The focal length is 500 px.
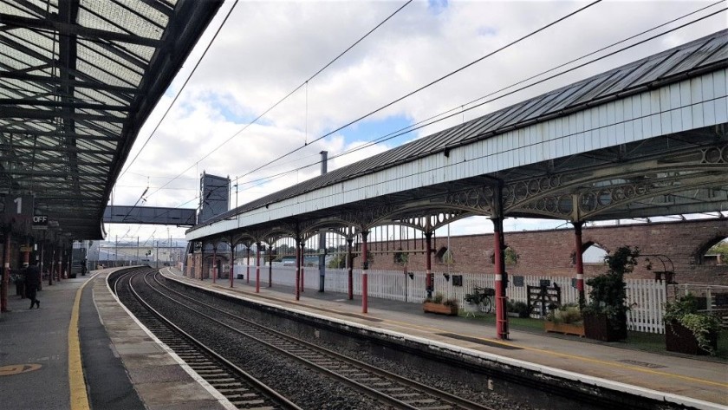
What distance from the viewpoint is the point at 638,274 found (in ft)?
66.8

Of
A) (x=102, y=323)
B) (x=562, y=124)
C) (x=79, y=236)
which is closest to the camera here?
(x=562, y=124)

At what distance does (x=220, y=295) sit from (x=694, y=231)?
2484 cm

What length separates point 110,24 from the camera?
7734 millimetres

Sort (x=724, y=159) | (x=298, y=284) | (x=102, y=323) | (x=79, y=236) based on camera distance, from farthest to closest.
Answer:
(x=79, y=236) → (x=298, y=284) → (x=102, y=323) → (x=724, y=159)

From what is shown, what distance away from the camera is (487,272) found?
27.3 metres

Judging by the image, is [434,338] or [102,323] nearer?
[434,338]

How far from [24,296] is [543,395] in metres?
24.6

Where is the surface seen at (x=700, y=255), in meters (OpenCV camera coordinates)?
(12.28, 1.83, 18.20)

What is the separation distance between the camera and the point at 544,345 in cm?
1203

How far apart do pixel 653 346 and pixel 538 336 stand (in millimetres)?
2702

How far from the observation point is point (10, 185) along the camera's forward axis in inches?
739

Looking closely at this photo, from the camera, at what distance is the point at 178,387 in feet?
26.4

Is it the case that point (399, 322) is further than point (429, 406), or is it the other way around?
point (399, 322)

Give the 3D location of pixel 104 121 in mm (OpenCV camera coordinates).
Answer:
(-6030, -1933, 11594)

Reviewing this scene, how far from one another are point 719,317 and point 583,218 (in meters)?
4.31

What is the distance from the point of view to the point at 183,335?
16.5 metres

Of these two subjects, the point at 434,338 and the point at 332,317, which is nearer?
the point at 434,338

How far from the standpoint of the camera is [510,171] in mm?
12320

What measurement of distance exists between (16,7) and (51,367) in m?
6.04

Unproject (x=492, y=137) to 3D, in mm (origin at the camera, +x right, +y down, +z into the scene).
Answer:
(3181, -1671, 12336)

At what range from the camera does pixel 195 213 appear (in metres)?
66.4

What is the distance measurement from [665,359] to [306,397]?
7.34m
